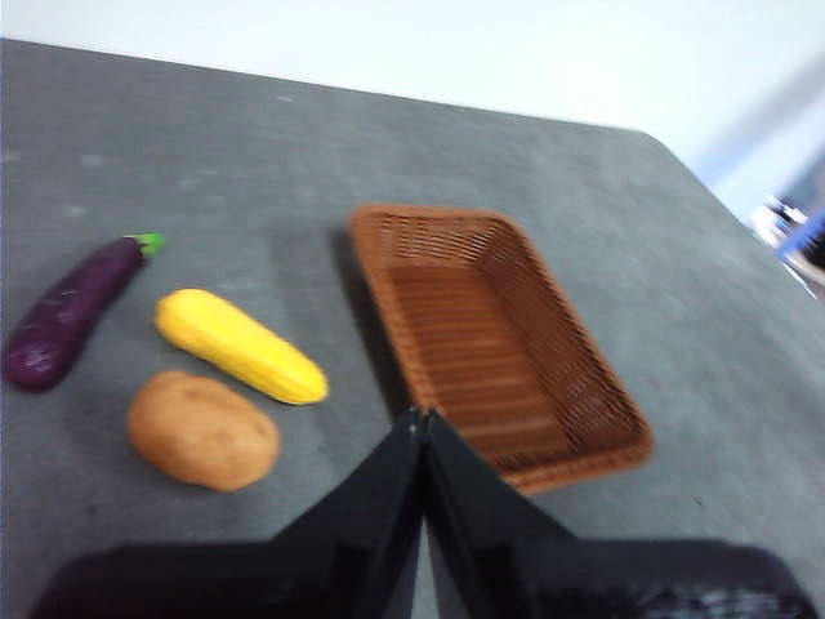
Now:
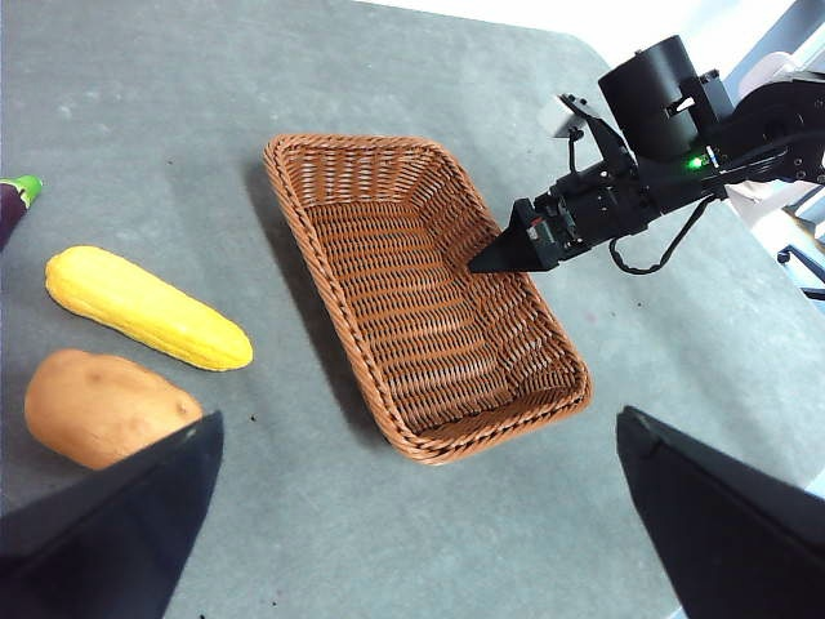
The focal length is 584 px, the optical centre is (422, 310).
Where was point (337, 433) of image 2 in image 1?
hidden
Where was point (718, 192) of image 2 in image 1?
moved
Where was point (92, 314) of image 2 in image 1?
[194, 346]
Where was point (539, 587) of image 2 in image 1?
out of view
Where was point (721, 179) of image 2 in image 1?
moved
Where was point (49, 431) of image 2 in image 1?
[150, 437]
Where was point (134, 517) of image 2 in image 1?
on the gripper
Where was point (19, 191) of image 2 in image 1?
[140, 245]
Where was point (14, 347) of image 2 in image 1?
[127, 371]
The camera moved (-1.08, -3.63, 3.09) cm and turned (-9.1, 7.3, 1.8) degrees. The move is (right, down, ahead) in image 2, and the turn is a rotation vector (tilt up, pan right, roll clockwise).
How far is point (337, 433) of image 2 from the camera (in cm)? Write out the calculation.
Match in image 1: hidden, so can't triangulate
Depth by eye ≈ 41.7 cm
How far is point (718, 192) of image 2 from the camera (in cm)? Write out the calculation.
Match in image 1: it moved, so can't triangulate
Depth by eye ≈ 40.1 cm
